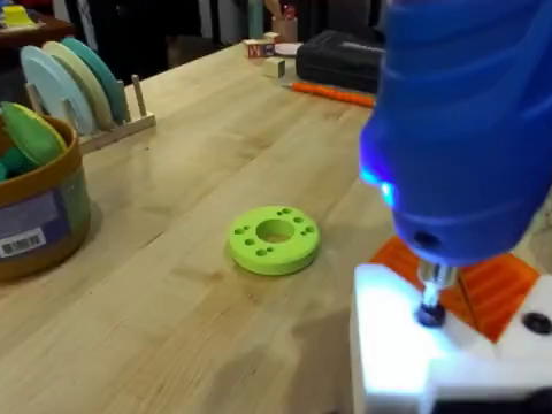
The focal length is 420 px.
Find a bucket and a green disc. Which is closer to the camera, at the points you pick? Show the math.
Bucket: at (30, 208), depth ≈ 33.1 cm
Green disc: at (275, 231), depth ≈ 42.6 cm
Depths: 33.1 < 42.6
Closer to the camera: bucket
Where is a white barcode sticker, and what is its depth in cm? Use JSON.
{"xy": [27, 240], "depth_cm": 34.0}
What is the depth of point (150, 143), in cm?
57.2
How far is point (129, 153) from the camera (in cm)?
54.6
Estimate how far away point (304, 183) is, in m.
0.519
